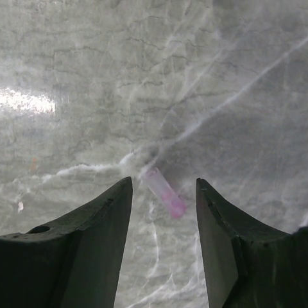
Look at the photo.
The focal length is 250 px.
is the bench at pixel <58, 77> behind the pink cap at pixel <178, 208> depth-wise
no

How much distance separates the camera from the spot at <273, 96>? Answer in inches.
approx. 5.9 inches

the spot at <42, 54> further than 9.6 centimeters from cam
yes

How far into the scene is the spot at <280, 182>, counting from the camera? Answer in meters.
approx. 0.182 meters

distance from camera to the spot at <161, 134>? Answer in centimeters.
approx. 15.9 centimeters

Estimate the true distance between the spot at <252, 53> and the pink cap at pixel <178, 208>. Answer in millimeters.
approx. 116 millimeters

